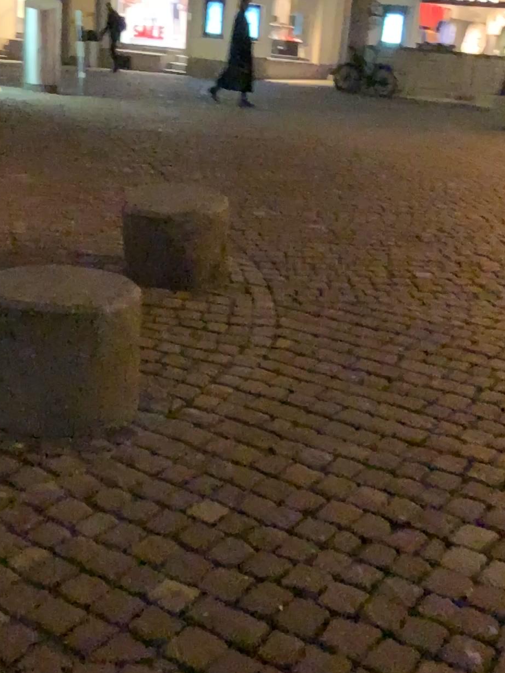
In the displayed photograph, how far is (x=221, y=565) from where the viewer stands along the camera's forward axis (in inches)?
81.9

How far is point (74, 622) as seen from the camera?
6.11 ft

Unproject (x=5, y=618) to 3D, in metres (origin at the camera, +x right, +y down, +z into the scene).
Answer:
(-0.54, 0.62, 1.87)

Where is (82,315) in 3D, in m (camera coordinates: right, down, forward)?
(-0.51, -0.06, 2.62)

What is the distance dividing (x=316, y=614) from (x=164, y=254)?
2.29 m

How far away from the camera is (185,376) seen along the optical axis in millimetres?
3191

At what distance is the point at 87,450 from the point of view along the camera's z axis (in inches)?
103

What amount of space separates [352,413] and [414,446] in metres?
0.29

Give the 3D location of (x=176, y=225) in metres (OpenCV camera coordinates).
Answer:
(-0.34, -0.51, 4.00)

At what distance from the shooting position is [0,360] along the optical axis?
104 inches

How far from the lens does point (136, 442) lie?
268cm

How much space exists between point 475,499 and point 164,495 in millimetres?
871

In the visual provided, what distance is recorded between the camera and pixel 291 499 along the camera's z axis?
2384 mm

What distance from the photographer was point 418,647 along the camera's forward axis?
1804mm

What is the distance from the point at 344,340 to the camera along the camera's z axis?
3.62 m

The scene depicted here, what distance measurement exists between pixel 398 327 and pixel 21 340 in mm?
1791
